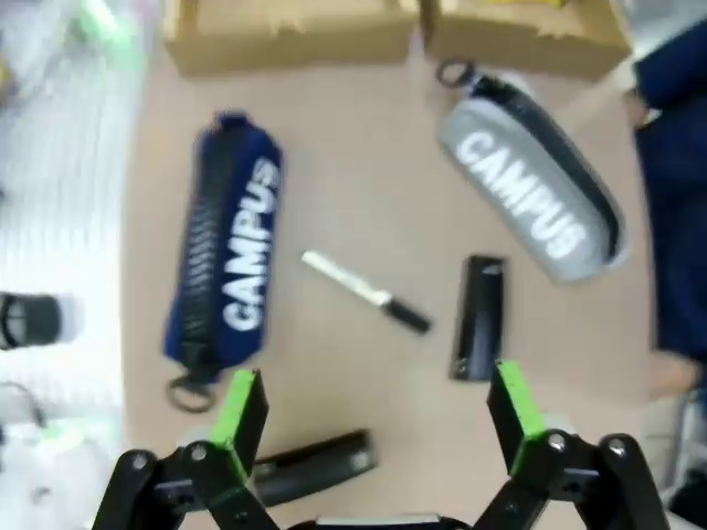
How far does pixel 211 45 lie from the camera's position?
33.2cm

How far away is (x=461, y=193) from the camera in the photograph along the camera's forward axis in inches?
15.25

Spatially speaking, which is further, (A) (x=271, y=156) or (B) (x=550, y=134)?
(A) (x=271, y=156)

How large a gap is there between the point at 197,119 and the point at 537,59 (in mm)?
380

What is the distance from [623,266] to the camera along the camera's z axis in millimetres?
392

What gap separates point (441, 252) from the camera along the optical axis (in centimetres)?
38.1

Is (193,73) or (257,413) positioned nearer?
(257,413)

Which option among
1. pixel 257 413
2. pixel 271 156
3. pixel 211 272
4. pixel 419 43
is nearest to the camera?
pixel 257 413

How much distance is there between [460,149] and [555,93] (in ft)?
0.568

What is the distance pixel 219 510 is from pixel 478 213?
36.4cm

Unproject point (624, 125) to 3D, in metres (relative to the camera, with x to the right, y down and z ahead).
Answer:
(0.349, -0.190, 0.411)

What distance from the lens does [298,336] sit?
36.6 centimetres

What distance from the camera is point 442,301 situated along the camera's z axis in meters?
0.377

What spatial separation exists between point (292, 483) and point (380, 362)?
0.136 meters

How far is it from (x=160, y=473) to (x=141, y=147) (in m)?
0.383

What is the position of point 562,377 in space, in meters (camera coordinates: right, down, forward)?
(0.221, 0.110, 0.378)

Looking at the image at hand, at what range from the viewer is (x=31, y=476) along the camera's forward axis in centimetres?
32.5

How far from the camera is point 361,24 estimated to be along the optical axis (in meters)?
0.326

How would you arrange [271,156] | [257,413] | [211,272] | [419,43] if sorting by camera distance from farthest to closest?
[419,43] → [271,156] → [211,272] → [257,413]

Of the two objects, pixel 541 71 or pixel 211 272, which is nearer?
pixel 211 272

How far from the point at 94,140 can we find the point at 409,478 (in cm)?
56.5

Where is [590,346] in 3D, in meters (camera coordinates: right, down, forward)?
(0.258, 0.079, 0.382)

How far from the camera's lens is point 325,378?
0.364 metres
